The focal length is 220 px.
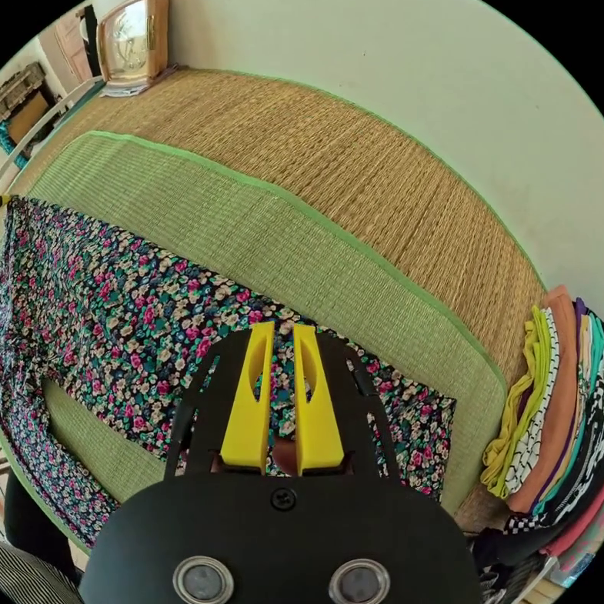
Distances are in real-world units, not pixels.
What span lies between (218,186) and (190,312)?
15.7cm

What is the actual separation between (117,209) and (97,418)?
0.898 ft

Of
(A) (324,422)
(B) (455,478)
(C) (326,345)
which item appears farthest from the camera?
(B) (455,478)

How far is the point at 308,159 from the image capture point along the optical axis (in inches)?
10.04

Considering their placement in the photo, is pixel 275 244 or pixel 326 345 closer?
pixel 326 345

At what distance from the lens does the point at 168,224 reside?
0.222m

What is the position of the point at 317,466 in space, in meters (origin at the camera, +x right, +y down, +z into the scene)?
(0.006, 0.049, 0.054)

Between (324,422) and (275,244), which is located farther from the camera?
(275,244)

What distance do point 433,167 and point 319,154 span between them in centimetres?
18.4

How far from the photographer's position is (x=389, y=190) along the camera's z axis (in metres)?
0.258

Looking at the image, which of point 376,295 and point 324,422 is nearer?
point 324,422

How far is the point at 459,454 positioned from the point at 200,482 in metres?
0.331

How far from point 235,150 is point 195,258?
0.163 m

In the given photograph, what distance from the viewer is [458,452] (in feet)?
0.665

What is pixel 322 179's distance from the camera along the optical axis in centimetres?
25.0

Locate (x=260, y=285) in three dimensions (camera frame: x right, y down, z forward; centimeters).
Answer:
(-4.2, -1.7, 21.8)

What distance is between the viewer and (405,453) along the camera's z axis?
175mm

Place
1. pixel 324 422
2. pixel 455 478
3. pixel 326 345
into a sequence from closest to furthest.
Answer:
1. pixel 324 422
2. pixel 326 345
3. pixel 455 478

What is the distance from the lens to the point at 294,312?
208mm

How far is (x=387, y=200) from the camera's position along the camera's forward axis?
0.254 metres

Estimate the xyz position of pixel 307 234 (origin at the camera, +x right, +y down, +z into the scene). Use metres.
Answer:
(0.007, -0.074, 0.234)

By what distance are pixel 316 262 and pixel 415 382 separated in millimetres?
163

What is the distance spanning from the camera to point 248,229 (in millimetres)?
228
